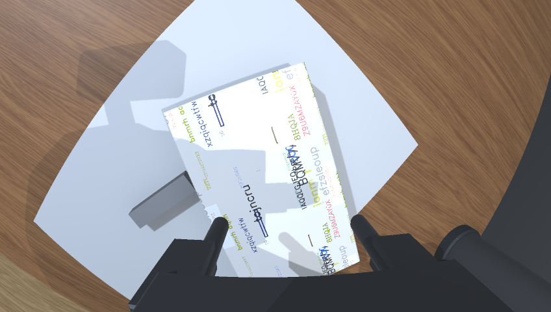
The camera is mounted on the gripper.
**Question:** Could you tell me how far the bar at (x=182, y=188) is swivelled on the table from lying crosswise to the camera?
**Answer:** 32°

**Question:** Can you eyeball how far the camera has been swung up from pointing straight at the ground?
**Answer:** 16°

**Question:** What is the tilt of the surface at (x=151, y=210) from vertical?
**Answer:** 90°

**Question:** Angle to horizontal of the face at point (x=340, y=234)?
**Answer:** 0°

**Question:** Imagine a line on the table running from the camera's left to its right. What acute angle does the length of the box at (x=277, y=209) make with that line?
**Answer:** 71°

